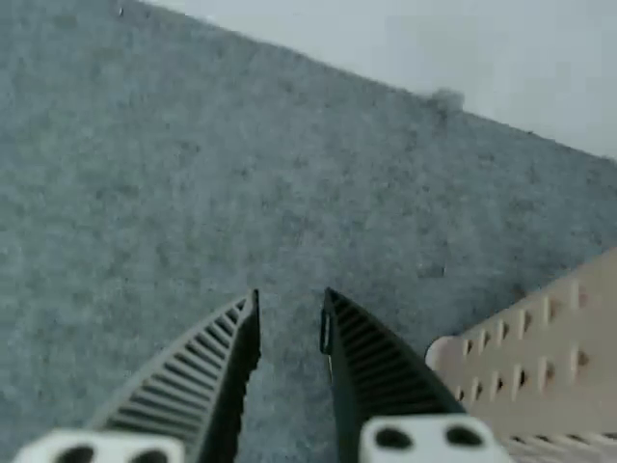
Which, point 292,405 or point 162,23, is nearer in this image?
point 292,405

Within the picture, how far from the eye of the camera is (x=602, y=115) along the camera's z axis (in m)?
0.387

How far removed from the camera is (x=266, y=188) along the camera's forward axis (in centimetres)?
31.2

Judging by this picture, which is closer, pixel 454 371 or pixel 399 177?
pixel 454 371

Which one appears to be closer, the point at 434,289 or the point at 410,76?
the point at 434,289

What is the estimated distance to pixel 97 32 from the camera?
1.212 ft

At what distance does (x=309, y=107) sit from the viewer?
1.172 ft

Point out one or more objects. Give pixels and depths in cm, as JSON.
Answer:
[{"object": "basket", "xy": [521, 362], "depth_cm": 18.3}]

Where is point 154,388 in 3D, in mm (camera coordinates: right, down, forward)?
(-30, 30, 86)

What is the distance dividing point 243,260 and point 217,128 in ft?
0.371

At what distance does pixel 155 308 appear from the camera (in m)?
0.259

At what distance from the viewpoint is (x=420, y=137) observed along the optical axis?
35.8 centimetres

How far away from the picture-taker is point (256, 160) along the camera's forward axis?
32.3 centimetres

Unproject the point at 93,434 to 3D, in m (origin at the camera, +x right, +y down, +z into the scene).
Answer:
(-0.035, 0.033, 0.072)

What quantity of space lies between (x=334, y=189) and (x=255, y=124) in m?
0.082

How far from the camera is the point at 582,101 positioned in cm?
38.3

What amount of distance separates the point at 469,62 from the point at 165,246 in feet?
0.981

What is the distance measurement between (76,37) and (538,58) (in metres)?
0.385
